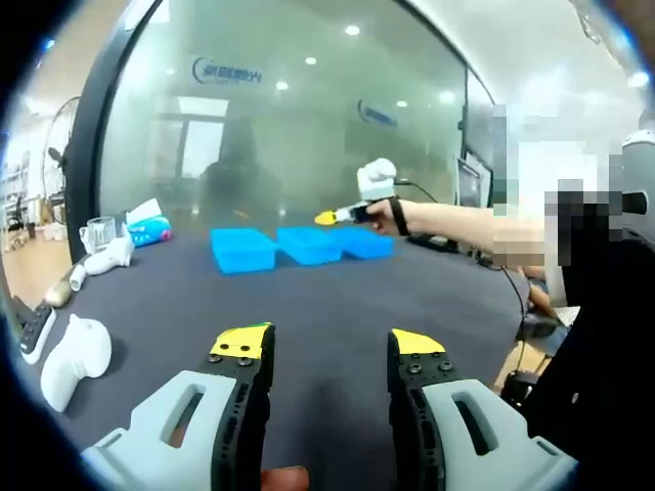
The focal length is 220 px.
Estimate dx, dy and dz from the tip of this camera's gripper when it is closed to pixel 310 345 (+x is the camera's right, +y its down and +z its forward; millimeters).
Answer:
(-25, 74, 104)

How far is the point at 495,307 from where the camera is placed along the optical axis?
1.115 feet

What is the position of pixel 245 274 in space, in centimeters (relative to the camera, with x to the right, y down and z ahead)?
(-17.0, 7.1, 38.4)

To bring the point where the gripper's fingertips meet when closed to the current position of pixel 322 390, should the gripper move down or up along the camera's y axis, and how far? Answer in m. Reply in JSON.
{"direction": "down", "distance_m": 0.091}

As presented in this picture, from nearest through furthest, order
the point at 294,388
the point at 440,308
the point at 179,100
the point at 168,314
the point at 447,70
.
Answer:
the point at 294,388 → the point at 168,314 → the point at 440,308 → the point at 179,100 → the point at 447,70

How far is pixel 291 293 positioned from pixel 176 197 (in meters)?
0.478

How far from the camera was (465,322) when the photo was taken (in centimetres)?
29.2

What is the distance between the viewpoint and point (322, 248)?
19.21 inches

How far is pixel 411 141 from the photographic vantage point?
38.47 inches

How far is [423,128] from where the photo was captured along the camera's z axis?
1.001 metres

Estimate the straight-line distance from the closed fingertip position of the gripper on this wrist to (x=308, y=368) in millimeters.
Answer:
109

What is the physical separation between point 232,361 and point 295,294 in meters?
0.283

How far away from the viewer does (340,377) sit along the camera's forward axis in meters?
0.182

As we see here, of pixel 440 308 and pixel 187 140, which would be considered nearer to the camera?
pixel 440 308

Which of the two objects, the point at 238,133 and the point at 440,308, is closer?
the point at 440,308

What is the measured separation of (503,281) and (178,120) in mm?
1067

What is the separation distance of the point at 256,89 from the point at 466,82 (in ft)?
2.551

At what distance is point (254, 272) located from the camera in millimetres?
400

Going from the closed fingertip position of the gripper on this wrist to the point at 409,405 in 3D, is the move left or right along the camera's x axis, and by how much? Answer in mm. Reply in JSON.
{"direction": "right", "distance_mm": 27}

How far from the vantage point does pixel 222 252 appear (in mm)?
353

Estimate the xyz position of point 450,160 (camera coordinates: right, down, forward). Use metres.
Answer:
(0.768, -0.511, 1.225)

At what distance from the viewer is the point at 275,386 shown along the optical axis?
0.525 ft

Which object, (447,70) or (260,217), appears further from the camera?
(447,70)

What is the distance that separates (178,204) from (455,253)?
0.999 meters

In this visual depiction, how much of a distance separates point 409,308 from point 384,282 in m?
0.106

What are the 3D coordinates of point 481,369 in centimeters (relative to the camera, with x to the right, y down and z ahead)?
(18.0, 16.2, 18.3)

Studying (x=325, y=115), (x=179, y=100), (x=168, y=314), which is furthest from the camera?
(x=325, y=115)
